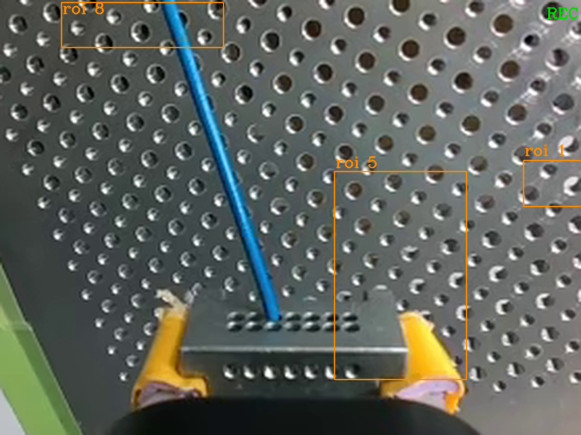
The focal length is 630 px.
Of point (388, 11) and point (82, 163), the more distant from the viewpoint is point (82, 163).
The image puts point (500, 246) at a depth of 31.5 cm.
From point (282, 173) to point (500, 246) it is 11.6 cm.
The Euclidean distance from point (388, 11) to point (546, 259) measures 14.4 cm.
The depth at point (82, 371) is 39.5 cm.
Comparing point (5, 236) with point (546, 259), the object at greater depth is point (5, 236).
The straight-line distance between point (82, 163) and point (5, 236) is 7.2 cm.
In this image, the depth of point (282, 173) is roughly 31.9 cm.
